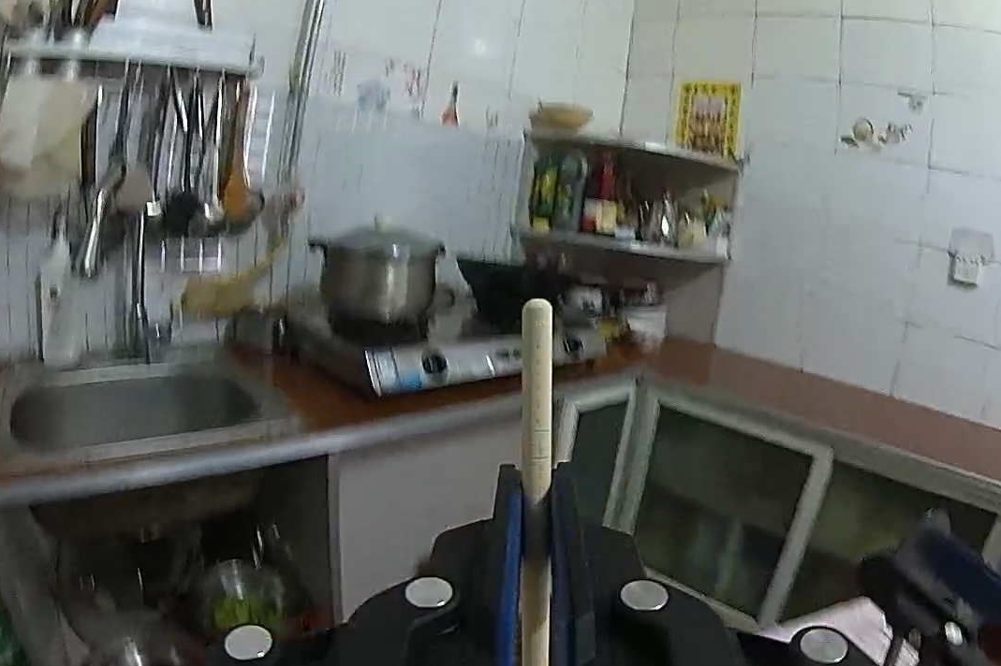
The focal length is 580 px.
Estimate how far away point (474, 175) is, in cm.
170.5
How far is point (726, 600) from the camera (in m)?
1.414
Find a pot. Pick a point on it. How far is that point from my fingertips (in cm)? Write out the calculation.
Where the fingertips would meet: at (532, 492), depth ≈ 13.1 cm
Pot: at (375, 269), depth ≈ 108.8 cm
Forward = object depth − fingertip depth = 108.8 − 13.1 = 95.7 cm
Right of the fingertips ≈ -30.4 cm
Down from the fingertips ≈ -17.5 cm
Distance = √(forward² + right² + down²) = √(95.7² + (-30.4)² + (-17.5)²) = 101.9 cm
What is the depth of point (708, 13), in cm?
185.4
